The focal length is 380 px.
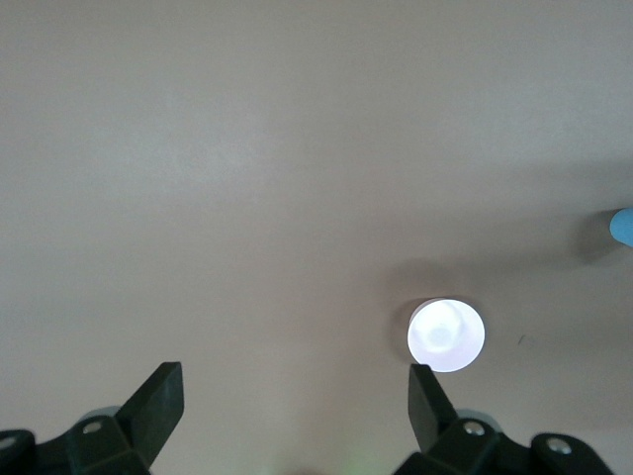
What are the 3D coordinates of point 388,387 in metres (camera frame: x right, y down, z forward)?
(0.117, 0.249, 0.653)

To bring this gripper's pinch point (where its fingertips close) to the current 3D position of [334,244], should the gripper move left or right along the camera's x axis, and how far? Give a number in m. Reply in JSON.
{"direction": "right", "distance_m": 0.035}

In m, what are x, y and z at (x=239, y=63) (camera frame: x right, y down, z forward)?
(-0.120, -0.267, 0.572)

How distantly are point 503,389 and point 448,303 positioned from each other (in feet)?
0.63

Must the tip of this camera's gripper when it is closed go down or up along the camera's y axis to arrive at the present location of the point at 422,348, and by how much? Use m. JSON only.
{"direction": "down", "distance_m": 0.113}

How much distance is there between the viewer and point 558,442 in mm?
95

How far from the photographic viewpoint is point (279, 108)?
58.1 cm

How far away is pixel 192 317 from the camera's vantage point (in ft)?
2.10

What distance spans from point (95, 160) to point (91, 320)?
266mm

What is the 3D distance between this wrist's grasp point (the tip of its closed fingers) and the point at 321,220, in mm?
455

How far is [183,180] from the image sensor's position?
1.976 ft

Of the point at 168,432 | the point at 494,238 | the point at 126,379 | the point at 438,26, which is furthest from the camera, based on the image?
the point at 126,379

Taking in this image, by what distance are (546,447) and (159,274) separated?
62.1 centimetres

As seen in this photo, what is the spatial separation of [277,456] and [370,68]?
0.67 metres

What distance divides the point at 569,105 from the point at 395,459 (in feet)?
2.12

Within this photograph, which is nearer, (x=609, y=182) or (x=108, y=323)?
(x=609, y=182)

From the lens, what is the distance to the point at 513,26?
0.56 meters

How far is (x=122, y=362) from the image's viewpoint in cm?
65.5

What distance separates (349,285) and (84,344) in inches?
18.30

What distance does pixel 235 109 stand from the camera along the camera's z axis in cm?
58.3

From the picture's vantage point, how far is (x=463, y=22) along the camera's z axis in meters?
0.56

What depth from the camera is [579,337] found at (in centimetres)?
63.1

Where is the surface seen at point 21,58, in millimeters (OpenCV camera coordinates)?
(-452, -277, 577)

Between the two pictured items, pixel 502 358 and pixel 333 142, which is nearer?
pixel 333 142

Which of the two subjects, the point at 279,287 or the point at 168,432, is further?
the point at 279,287

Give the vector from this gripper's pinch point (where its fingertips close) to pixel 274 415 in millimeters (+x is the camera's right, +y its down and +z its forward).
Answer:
(-68, 240, 501)

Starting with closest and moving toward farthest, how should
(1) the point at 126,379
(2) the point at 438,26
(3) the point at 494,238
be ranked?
1. (2) the point at 438,26
2. (3) the point at 494,238
3. (1) the point at 126,379
